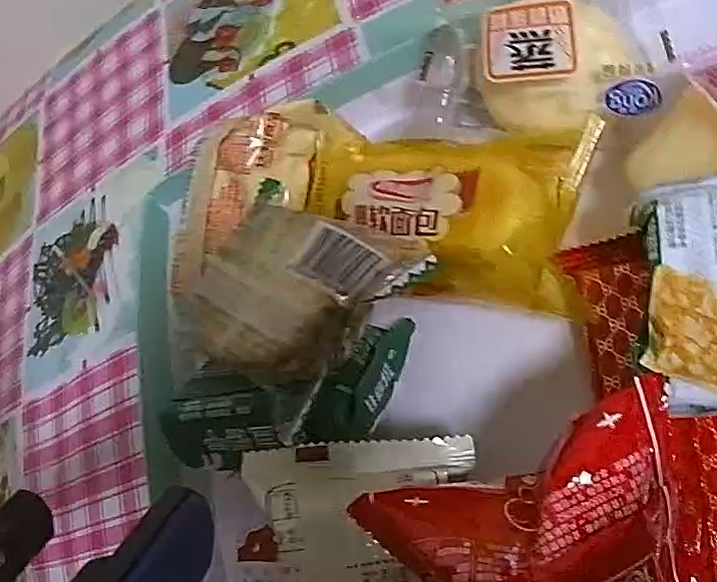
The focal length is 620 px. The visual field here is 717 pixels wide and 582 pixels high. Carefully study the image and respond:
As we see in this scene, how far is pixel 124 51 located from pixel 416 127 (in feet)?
0.868

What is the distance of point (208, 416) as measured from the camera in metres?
0.188

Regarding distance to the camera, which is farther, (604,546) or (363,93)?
(363,93)

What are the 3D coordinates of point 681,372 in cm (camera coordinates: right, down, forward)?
(7.8, 2.0, 13.4)

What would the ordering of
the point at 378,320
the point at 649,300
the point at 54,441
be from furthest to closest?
the point at 54,441 → the point at 378,320 → the point at 649,300

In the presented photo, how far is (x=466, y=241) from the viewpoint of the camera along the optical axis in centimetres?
16.9

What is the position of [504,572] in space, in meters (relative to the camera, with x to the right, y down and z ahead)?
(0.029, 0.060, 0.118)

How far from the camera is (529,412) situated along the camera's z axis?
0.182 meters

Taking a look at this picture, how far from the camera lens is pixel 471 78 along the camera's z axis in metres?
0.201

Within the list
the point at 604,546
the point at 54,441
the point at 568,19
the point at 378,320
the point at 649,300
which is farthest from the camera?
the point at 54,441

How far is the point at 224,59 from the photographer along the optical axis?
34.0 cm

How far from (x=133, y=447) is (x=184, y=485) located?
0.176ft

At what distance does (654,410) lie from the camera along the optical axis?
12.9cm

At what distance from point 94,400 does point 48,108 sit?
0.858 feet

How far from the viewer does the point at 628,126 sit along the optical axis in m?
0.183

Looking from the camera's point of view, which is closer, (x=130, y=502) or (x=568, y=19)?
(x=568, y=19)

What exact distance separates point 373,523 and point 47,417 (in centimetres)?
23.5

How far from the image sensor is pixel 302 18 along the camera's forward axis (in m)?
0.322

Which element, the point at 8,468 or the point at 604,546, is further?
the point at 8,468

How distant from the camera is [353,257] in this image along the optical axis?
164mm

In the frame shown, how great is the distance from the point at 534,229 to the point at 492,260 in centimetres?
1.6

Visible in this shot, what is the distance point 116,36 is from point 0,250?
6.90 inches

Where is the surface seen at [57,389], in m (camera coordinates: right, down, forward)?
(-0.167, 0.051, 0.306)
